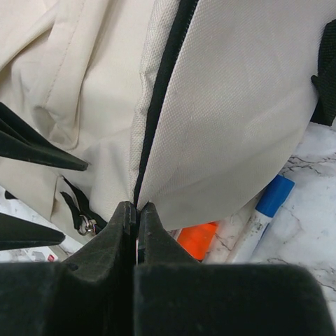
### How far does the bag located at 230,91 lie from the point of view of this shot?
About 5.4 inches

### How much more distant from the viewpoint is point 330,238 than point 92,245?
About 5.2 inches

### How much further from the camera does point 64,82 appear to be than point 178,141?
About 4.6 inches

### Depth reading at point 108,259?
About 3.1 inches

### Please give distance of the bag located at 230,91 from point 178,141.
About 1.3 inches

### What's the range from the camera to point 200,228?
About 9.9 inches

